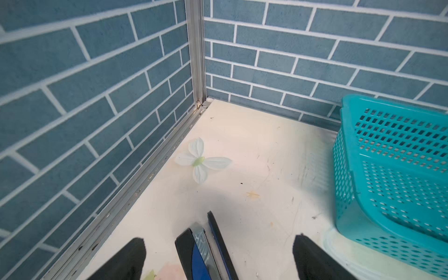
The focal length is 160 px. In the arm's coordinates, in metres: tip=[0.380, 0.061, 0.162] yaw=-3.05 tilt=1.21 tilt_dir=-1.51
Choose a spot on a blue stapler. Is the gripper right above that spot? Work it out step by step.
Blue stapler: at (201, 252)
Going straight down, the gripper lands at: (212, 273)
Gap right in the picture: about -0.016 m
Gap up in the picture: about 0.022 m
Picture right, in the arm's axes = (cos(yaw), sin(yaw)) = (cos(-3.05), sin(-3.05)) = (-0.996, -0.091)
Picture up, in the arm's axes = (-sin(yaw), cos(yaw)) = (0.091, -0.996)
Move = gap right * picture right + gap up * picture up = -0.016 * (-0.996, -0.091) + 0.022 * (0.091, -0.996) = (0.018, -0.020) m
Goal = tip + move = (0.380, 0.061) + (0.018, -0.020) = (0.398, 0.041) m
Length of the move = sqrt(0.018^2 + (-0.020)^2) = 0.027 m
Lined up (within 0.02 m)? 0.027 >= 0.02, so no
